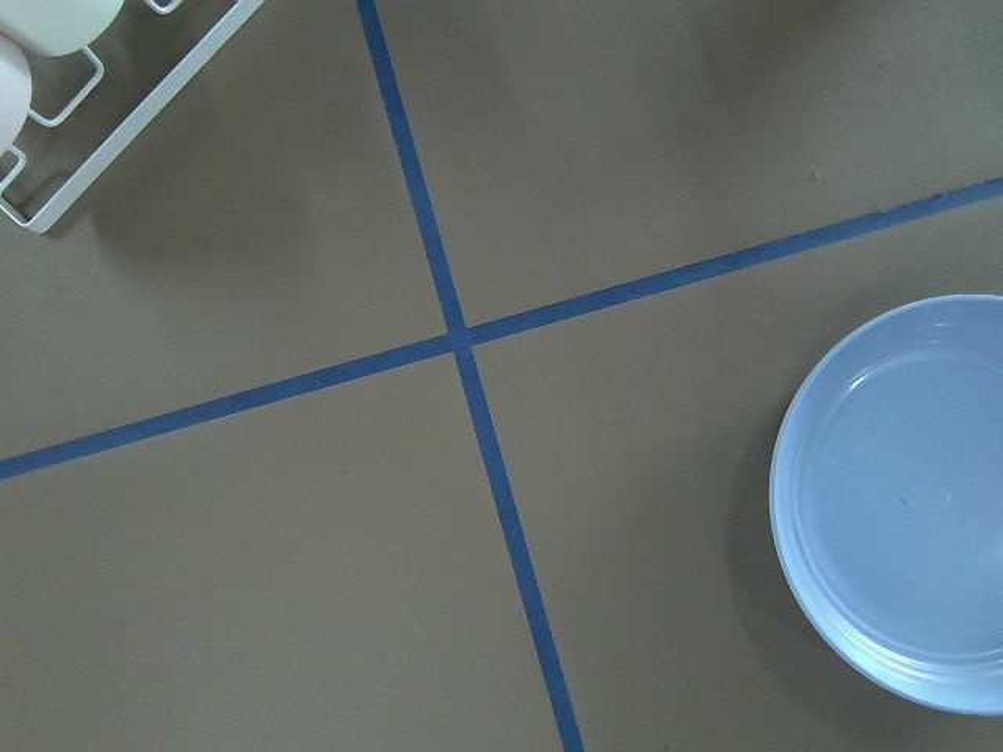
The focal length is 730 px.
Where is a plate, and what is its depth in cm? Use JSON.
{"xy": [911, 503], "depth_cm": 36.7}
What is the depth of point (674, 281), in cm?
37.9
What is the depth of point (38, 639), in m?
0.373
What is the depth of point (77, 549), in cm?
37.6
